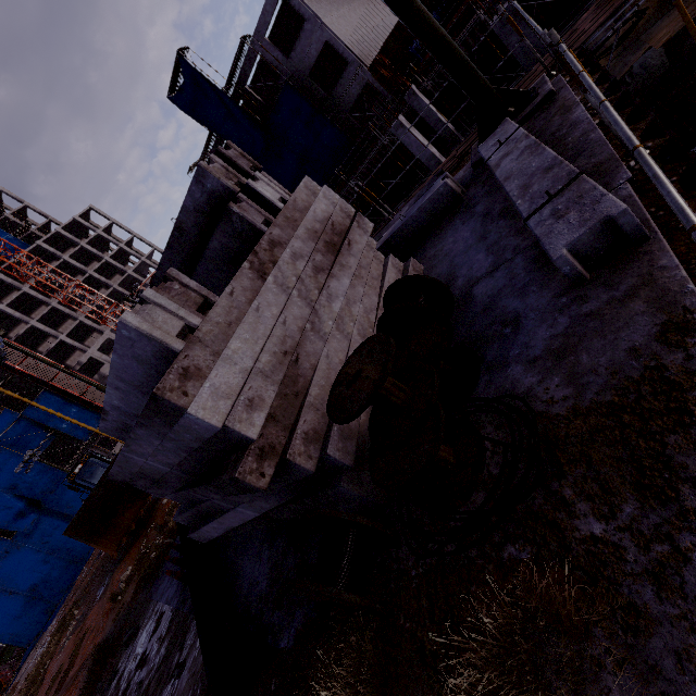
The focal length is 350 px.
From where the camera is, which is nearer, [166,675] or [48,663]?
[166,675]

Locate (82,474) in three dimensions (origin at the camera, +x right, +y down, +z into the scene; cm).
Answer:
(-1528, 728, 2000)

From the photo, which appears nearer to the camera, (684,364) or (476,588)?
(684,364)

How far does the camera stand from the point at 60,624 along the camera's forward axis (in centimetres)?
2295

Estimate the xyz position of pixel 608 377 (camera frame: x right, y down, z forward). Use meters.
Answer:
(1.75, 0.20, 2.34)

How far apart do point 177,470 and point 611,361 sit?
178 inches

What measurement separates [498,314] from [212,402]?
9.57 ft

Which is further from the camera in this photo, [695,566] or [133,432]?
[133,432]

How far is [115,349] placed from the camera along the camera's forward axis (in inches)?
125

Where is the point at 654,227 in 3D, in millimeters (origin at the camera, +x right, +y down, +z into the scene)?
(2357, -925, 2680)

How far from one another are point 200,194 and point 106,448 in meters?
61.4

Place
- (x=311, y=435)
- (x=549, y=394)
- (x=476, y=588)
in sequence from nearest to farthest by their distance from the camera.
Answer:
(x=476, y=588) → (x=549, y=394) → (x=311, y=435)

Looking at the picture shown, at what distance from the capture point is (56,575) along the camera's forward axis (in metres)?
39.6

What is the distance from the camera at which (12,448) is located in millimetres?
42312

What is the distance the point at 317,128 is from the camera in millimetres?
29047

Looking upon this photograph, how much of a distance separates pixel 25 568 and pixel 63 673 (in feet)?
128

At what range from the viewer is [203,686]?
4.37 metres

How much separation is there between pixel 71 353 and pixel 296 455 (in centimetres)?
6727

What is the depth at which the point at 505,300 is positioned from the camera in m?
3.68

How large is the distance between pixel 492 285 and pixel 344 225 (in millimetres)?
2302

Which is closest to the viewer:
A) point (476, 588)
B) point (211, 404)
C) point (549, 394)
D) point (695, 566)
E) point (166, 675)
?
point (695, 566)

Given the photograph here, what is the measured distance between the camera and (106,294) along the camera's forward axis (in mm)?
57938

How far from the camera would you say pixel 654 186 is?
2.99 meters
